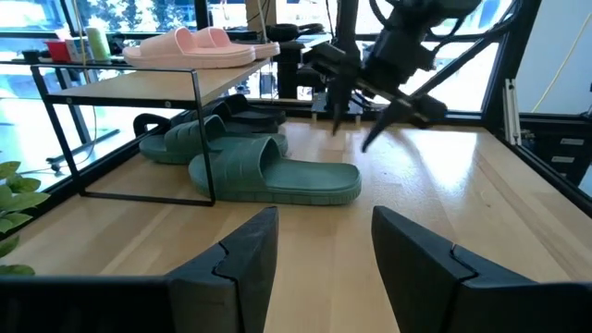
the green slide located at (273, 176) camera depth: 42.8 cm
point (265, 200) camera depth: 41.4 cm
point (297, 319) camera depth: 25.4 cm
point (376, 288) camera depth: 28.5 cm
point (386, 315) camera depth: 25.8 cm
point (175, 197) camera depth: 43.0 cm
